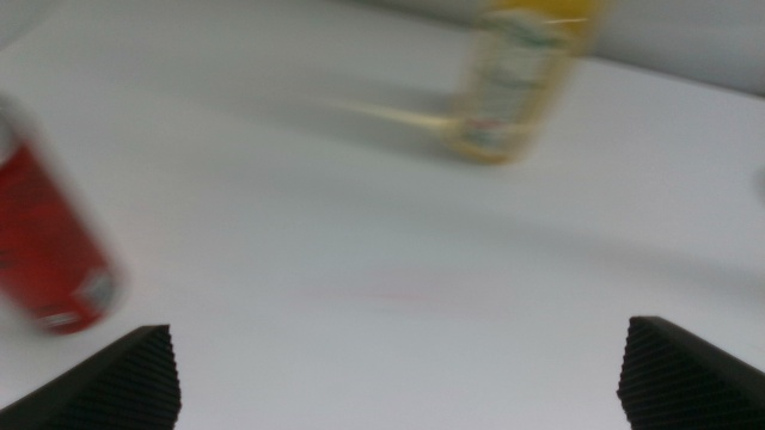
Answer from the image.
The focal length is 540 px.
**If the bottle @ (534,31) and the red can @ (56,280) were packed into a tray keeping their left-to-right order from the photo, which end would the bottle @ (534,31) go in, left or right?**
right

**Suppose a coordinate system puts the bottle @ (534,31) at a lower x than the red can @ (56,280). Toward which image side, left or right, does x increase?**
left

